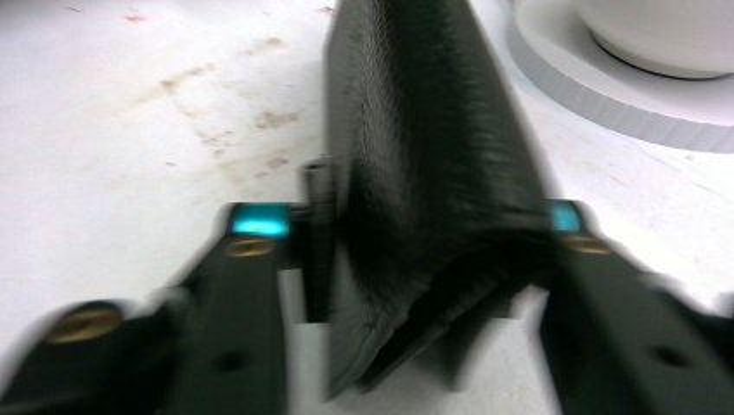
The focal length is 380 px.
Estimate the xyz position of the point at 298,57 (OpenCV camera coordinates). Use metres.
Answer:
(-0.041, -0.090, 0.227)

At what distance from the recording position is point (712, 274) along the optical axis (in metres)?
0.134

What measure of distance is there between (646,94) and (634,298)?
0.157 meters

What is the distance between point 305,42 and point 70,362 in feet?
0.738

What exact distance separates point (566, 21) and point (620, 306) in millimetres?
209

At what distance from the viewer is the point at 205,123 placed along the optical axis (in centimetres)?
19.4

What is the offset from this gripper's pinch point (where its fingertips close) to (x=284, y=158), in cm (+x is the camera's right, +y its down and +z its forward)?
(-4.7, -2.9, 6.4)

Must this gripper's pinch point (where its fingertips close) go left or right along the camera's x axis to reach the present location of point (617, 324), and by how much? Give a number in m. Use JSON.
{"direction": "right", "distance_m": 0.029}

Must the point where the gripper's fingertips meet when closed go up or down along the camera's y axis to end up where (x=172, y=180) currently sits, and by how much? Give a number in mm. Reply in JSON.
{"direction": "up", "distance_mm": 19}

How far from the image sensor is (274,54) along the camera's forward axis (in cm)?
23.0

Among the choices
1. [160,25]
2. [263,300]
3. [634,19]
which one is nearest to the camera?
[263,300]

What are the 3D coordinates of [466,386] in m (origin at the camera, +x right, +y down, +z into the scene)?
(0.031, 0.056, 0.116)

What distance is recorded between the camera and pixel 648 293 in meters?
0.063

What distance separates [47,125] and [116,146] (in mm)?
48

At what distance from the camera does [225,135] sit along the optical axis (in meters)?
0.188

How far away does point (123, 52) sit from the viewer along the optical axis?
23.9cm

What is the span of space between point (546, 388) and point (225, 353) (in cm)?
10.3

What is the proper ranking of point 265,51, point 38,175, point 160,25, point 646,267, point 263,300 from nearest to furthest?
point 263,300, point 646,267, point 38,175, point 265,51, point 160,25

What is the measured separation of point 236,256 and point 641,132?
0.188 m

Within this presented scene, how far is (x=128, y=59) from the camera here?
23.3 centimetres

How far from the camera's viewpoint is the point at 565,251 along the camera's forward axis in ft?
0.240

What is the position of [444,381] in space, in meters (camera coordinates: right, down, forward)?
(0.024, 0.054, 0.117)

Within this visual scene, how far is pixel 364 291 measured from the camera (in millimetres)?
81

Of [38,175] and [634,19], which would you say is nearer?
[634,19]

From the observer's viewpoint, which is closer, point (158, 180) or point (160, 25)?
point (158, 180)

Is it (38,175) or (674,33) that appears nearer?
(674,33)

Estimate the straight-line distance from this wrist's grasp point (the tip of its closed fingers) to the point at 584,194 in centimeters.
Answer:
9.5
